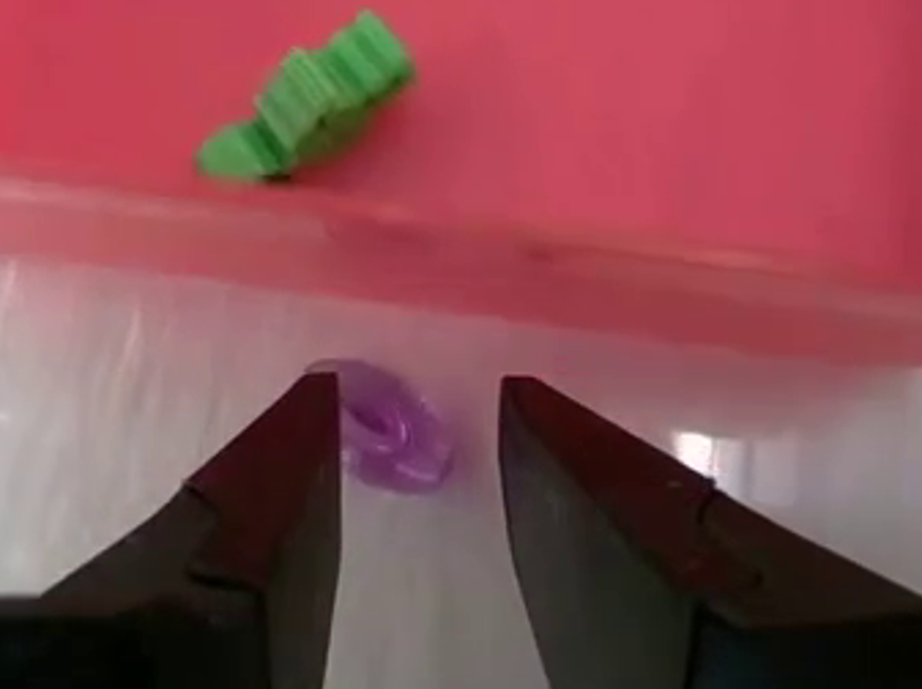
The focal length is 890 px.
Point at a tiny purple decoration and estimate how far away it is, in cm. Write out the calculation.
Location: (398, 447)
Opposite edges: (366, 362), (412, 494)
Size in the image = sqrt((412 - 366)^2 + (494 - 362)^2) = 140 px
Real size ≈ 1.9 cm
Depth = focal length * real size / size in the image = 890 * 1.9 / 140 = 12.1 cm
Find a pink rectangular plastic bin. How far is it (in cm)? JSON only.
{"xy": [792, 1], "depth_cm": 13.4}
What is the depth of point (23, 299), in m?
0.136
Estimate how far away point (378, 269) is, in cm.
9.4
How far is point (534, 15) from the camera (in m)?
0.138
